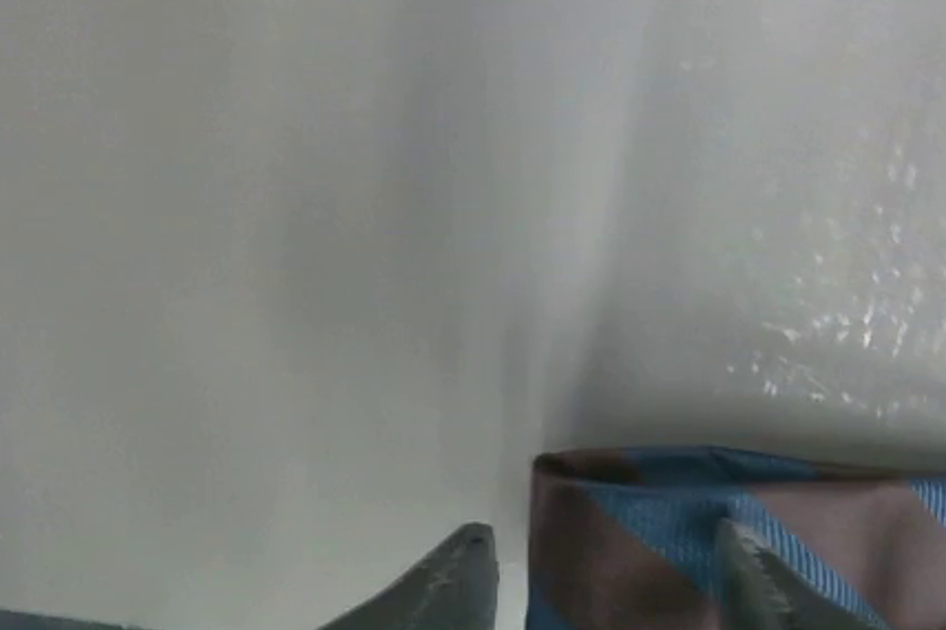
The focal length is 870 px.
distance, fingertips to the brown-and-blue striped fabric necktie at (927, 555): 0.07 m
